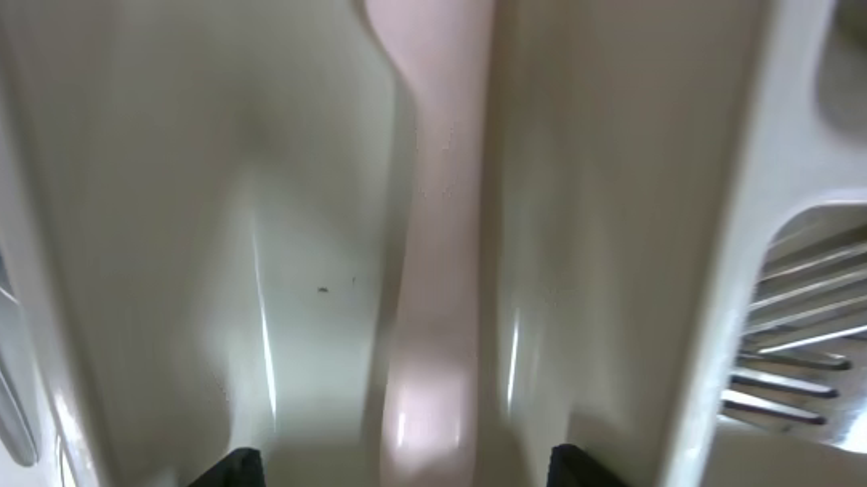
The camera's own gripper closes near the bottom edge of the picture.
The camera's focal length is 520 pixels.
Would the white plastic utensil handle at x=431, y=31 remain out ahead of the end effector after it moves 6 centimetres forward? no
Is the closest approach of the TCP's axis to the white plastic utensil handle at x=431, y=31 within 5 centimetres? no
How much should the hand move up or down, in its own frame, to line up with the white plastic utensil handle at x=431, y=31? up 7.3 centimetres
